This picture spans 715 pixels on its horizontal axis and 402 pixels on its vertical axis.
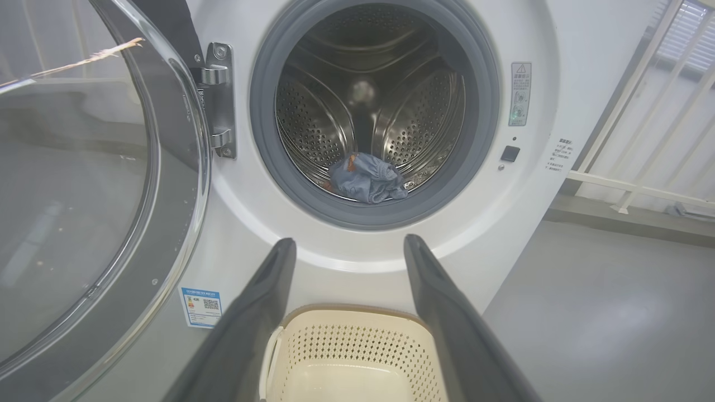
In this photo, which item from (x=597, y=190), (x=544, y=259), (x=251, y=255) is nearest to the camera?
(x=251, y=255)

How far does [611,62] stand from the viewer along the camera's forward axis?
12.15 inches

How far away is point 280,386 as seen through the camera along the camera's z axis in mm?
412

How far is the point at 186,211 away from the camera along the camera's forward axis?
218 mm

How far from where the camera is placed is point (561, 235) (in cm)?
114.7

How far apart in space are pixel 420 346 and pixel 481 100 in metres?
0.42

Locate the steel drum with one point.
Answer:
(363, 94)

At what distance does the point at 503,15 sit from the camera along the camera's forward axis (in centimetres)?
29.2

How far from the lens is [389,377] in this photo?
516mm

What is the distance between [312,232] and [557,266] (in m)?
0.95

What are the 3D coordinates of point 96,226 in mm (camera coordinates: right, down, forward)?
(-199, 24, 199)

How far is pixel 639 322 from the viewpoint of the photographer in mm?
745

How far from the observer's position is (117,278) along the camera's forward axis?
0.22 m

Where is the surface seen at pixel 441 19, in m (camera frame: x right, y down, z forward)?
(0.092, -0.192, 0.290)

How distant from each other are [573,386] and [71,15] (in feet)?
2.98

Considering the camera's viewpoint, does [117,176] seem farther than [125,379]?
No

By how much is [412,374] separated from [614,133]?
133.2 centimetres

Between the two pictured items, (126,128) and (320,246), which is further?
(320,246)
